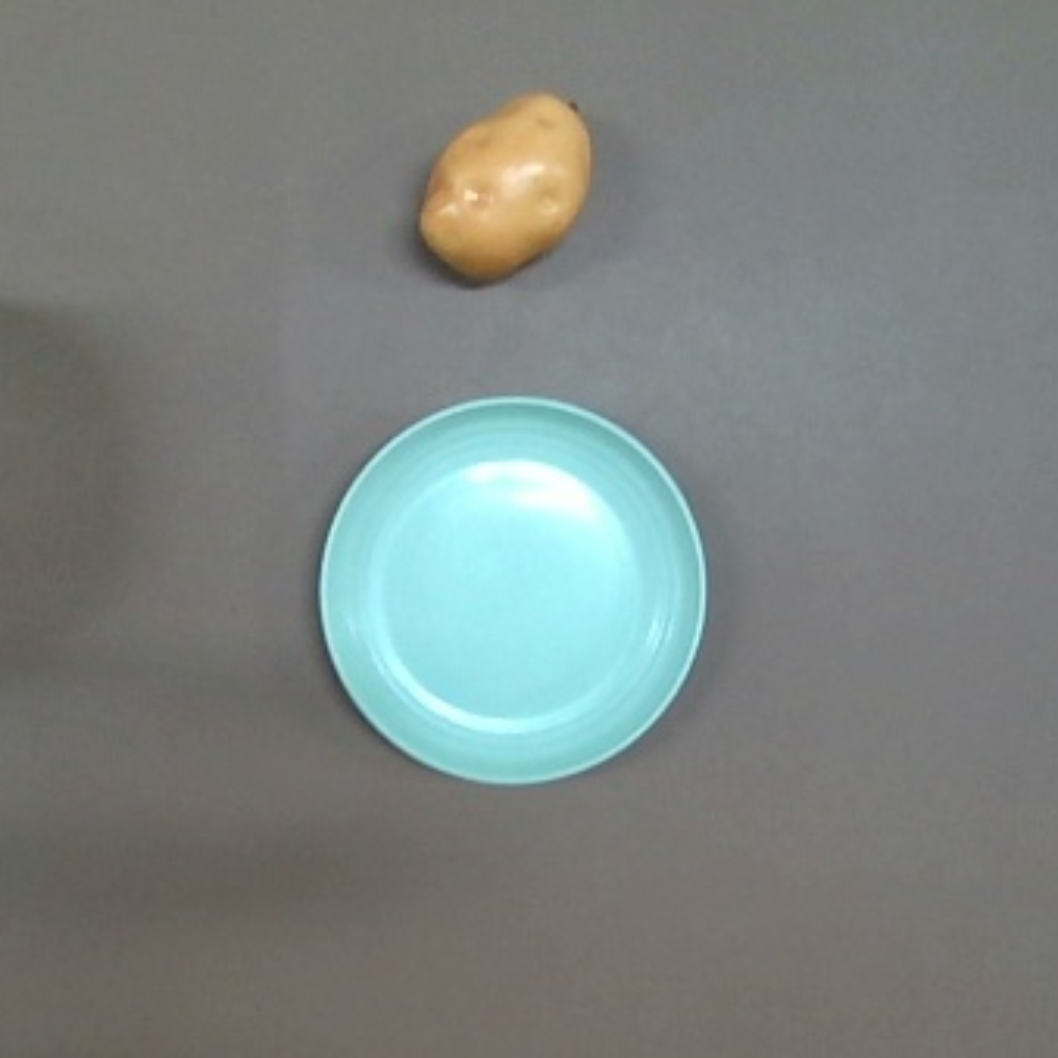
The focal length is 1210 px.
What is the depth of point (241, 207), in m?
0.603
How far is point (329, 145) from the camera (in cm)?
59.9
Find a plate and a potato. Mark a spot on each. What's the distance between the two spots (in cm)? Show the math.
Plate: at (516, 588), depth ≈ 63.3 cm
Potato: at (510, 185), depth ≈ 55.5 cm
Gap across the image ≈ 17.9 cm
Depth gap = 63.3 - 55.5 = 7.8 cm
Total distance = √(gap across the image² + depth gap²) = √(17.9² + 7.8²) = 19.5 cm
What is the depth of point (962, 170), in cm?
60.6
